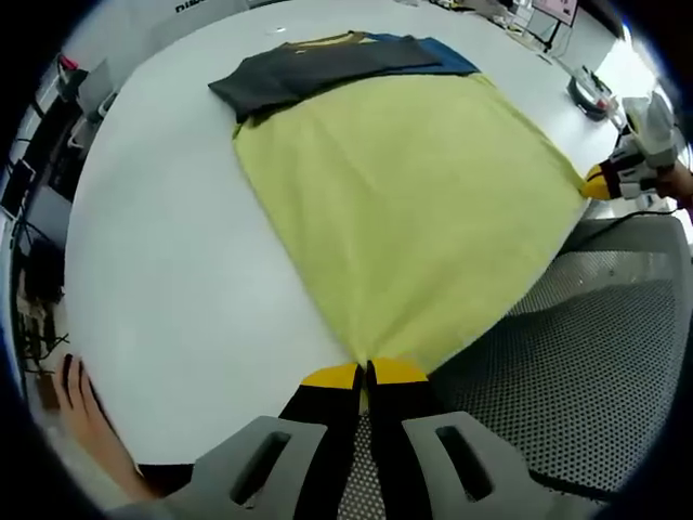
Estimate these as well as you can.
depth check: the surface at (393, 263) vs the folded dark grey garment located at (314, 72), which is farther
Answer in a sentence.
Between the folded dark grey garment located at (314, 72) and the surface at (393, 263), the one that lies farther from the camera is the folded dark grey garment located at (314, 72).
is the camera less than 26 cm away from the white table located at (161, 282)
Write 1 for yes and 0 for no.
1
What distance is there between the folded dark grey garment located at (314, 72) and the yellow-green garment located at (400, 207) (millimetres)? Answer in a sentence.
Between the folded dark grey garment located at (314, 72) and the yellow-green garment located at (400, 207), the distance is 194 mm.
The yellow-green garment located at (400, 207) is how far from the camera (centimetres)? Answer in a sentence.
The yellow-green garment located at (400, 207) appears at a camera distance of 14.9 cm.
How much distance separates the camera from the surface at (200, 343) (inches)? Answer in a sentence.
The camera is separated from the surface at (200, 343) by 4.7 in.
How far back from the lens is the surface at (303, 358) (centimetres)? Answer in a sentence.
From the lens, the surface at (303, 358) is about 12.3 cm away.
